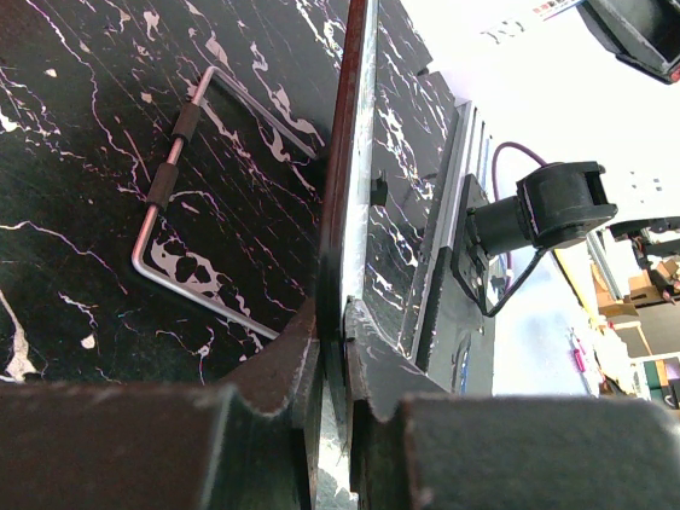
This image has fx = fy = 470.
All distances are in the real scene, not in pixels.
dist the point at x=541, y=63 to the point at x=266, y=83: 55.3 centimeters
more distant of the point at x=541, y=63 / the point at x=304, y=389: the point at x=541, y=63
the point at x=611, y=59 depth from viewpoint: 69.6 centimeters
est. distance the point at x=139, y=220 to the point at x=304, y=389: 17.2 centimeters
